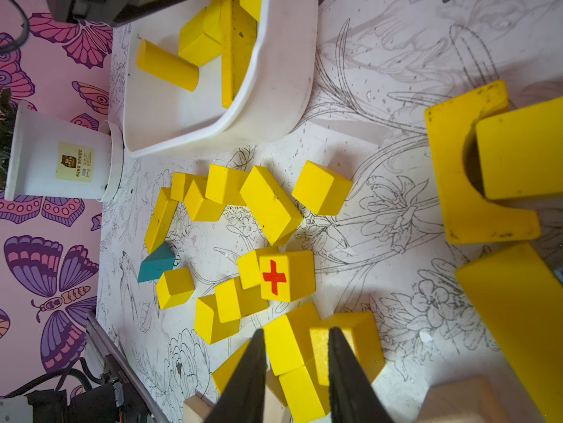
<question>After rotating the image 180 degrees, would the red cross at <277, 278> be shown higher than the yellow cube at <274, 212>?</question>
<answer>yes</answer>
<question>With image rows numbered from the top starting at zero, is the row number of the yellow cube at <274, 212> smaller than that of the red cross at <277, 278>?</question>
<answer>yes</answer>
